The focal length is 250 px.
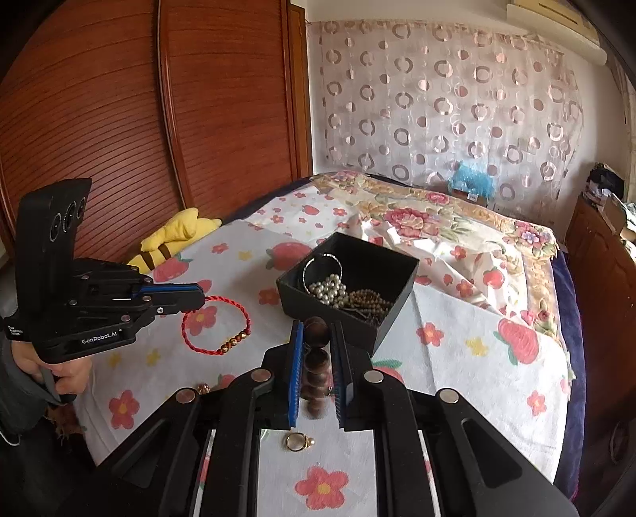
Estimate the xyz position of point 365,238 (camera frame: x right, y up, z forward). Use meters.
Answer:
(0.177, 0.106, 0.877)

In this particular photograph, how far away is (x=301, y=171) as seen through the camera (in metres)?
1.40

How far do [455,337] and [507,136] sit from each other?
1.90 meters

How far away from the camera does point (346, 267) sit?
35.2cm

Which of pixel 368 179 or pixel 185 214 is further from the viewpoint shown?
pixel 368 179

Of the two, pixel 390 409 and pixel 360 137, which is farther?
pixel 360 137

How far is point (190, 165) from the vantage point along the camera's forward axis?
81.0cm

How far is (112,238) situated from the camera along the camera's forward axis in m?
0.65

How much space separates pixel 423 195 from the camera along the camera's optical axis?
1.22 m

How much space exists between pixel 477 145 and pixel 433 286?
152.5 centimetres

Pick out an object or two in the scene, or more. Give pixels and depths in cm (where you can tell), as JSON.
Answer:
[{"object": "dark wooden bead bracelet", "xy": [316, 366]}, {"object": "black open box", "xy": [394, 306], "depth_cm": 23.8}, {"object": "red cord bracelet", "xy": [217, 328]}, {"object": "gold ring", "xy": [298, 442]}]

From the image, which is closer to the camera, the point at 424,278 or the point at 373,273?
the point at 373,273

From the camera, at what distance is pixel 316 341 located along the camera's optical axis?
0.381 feet

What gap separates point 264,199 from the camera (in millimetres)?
1109

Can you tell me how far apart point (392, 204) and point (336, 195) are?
29.1 cm

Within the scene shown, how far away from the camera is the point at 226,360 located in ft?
0.83

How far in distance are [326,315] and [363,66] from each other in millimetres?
2147

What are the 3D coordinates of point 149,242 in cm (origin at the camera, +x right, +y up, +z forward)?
(-47.4, 7.2, 57.5)
